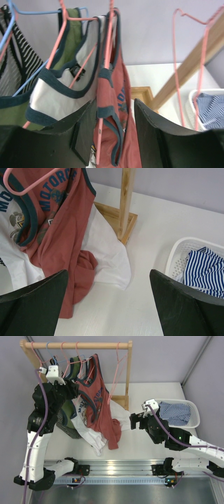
### distance from camera to the point at (146, 137)?
A. 4 centimetres B. 13 centimetres C. 6 centimetres D. 9 centimetres
D

### Ranking the point at (181, 72) and the point at (133, 25) by distance from the camera, which comes out farther?
A. the point at (133, 25) B. the point at (181, 72)
A

### Please report the distance between the lens and the point at (113, 158).
A. 7 centimetres B. 12 centimetres C. 21 centimetres D. 37 centimetres
D

### What's the camera depth reading for the point at (43, 57)?
A. 143 centimetres B. 66 centimetres C. 307 centimetres
B

### distance from the point at (113, 158) to the point at (146, 137)?
A. 46 centimetres B. 33 centimetres C. 23 centimetres D. 17 centimetres
B

### What's the straight distance from the point at (165, 44) over to the point at (181, 72)?
A. 22 centimetres B. 39 centimetres
B

### The point at (43, 57) is how far from the point at (133, 25)?
A. 86 centimetres B. 46 centimetres
B

